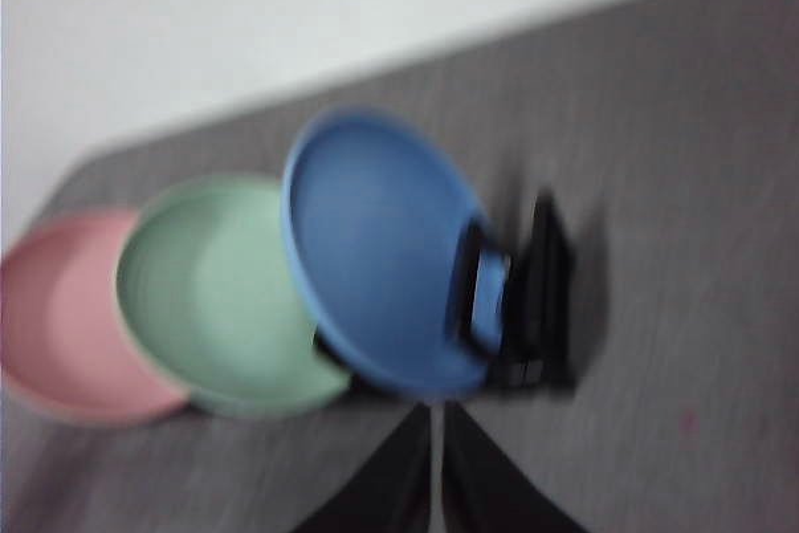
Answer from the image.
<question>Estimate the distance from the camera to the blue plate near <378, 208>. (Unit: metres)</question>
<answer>0.410</answer>
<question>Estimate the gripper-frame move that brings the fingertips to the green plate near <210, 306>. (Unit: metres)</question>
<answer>left by 0.171 / down by 0.112 / forward by 0.313</answer>
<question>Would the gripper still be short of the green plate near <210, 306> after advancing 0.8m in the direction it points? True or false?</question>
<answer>false</answer>
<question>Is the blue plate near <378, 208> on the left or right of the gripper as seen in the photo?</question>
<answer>left</answer>
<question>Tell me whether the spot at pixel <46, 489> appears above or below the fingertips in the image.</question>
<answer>below</answer>
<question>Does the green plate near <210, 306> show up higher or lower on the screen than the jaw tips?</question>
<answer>higher</answer>
